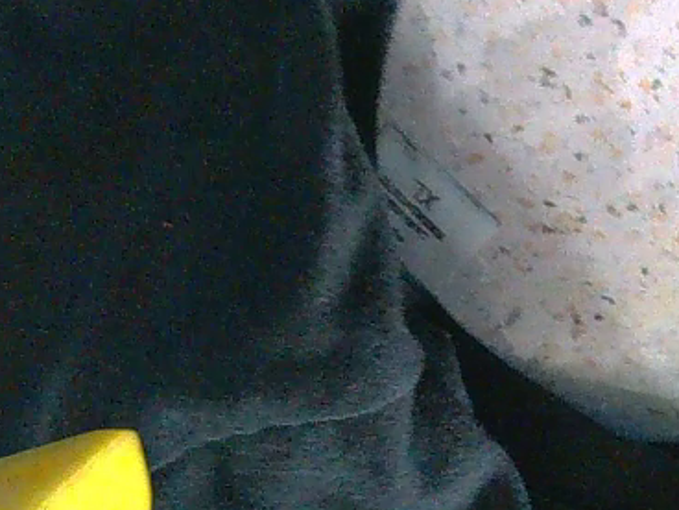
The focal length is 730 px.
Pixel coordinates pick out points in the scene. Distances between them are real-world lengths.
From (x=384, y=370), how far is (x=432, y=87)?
0.179 ft

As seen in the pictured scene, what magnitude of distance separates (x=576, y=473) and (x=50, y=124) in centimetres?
12.8

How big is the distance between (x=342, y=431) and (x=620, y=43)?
89 millimetres

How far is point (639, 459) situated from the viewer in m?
0.141

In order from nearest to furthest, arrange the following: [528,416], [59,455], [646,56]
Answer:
1. [59,455]
2. [646,56]
3. [528,416]

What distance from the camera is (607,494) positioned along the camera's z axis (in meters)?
0.144

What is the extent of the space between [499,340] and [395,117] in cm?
5.0

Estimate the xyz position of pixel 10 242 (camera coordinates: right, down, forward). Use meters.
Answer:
(-0.070, -0.003, 0.163)

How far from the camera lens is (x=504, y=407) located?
149 millimetres

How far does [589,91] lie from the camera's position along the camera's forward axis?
0.130 meters

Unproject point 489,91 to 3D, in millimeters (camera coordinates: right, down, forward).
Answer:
(29, -32, 136)

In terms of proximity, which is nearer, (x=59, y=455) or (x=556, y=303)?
(x=59, y=455)

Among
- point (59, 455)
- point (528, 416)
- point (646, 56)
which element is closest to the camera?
point (59, 455)

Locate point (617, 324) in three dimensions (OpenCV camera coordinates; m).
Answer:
(0.055, 0.014, 0.140)

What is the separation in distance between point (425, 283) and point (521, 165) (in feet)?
0.103

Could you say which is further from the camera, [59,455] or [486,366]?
[486,366]

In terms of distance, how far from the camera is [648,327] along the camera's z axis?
139 millimetres

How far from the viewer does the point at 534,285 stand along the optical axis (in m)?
0.143

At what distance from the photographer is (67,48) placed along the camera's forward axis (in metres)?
0.147

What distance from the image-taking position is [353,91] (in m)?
0.140

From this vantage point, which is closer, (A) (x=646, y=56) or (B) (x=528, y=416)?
(A) (x=646, y=56)

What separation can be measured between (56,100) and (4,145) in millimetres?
16

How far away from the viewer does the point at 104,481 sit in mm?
89
